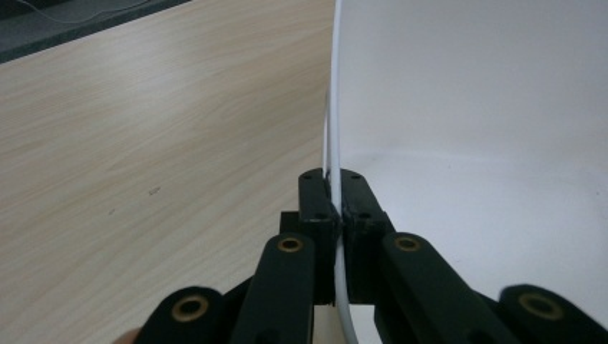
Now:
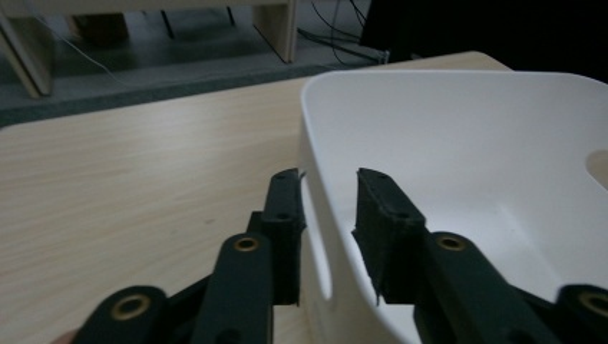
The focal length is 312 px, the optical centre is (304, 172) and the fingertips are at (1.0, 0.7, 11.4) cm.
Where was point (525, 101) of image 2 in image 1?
out of view
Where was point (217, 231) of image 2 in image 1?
[165, 202]
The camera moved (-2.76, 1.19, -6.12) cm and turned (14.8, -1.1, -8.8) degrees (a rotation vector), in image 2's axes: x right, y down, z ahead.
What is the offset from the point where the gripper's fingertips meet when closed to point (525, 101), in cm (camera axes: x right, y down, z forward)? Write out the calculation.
Match in image 1: out of view, so can't triangulate
Depth by eye ≈ 26.9 cm
Right of the camera ≈ 19.3 cm
Down from the camera ≈ -6.2 cm
Offset = (right, down, depth) − fingertips = (19.3, -6.2, 26.9) − (1.0, 0.7, 11.4) = (18.3, -6.9, 15.5) cm
Would closing now pinch that exact spot? no
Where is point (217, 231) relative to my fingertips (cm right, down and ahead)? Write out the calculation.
Match in image 1: (165, 202)
Lens distortion: small
Without the rotation = (165, 202) rotated by (-14.8, 1.1, 8.8) degrees = (156, 264)
Shift in x = 156 − 217 = -61 px
Pixels from centre = 156 − 304 = -148 px
Depth = (focal length × move right − pixels from centre × move ahead) ÷ shift = (312 × (-2.76) − (-148) × (-6.12)) ÷ (-61) = (-861.12 − 905.76) ÷ (-61) = -1766.88 ÷ (-61) = 29.0 cm
Right of the camera = (x − centre x) × depth ÷ focal length = (217 − 304) × 29.0 ÷ 312 = -8.1 cm
Down from the camera = (y − centre y) × depth ÷ focal length = (231 − 172) × 29.0 ÷ 312 = 5.5 cm
Offset = (right, down, depth) − fingertips = (-8.1, 5.5, 29.0) − (1.0, 0.7, 11.4) = (-9.1, 4.8, 17.6) cm
Would closing now pinch that exact spot? no
